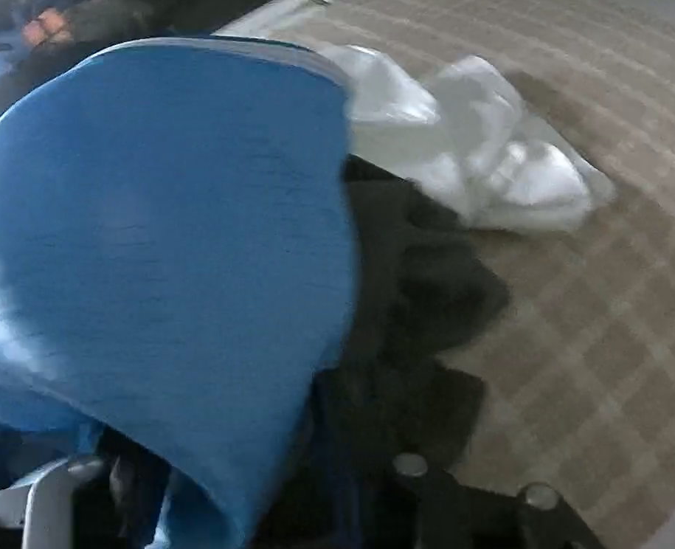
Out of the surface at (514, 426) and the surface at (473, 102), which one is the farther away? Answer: the surface at (473, 102)
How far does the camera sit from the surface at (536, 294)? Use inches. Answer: around 9.4 inches
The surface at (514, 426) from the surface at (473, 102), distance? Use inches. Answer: around 8.3 inches
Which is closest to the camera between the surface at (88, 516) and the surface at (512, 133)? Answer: the surface at (88, 516)
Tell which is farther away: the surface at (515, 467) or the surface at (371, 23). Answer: the surface at (371, 23)
